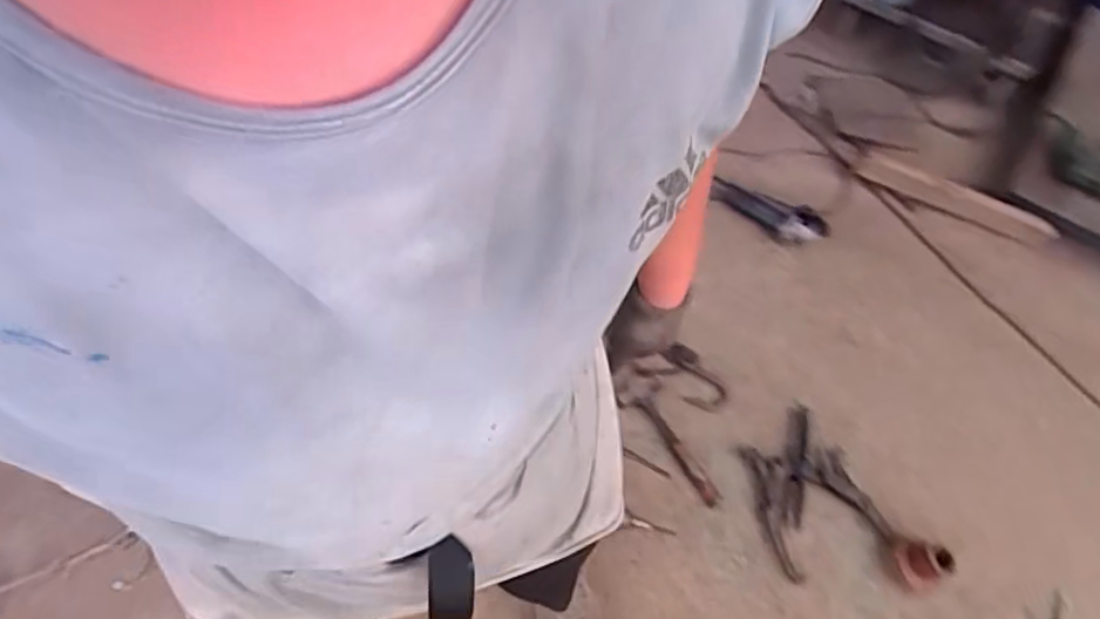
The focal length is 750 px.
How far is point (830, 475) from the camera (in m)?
1.597
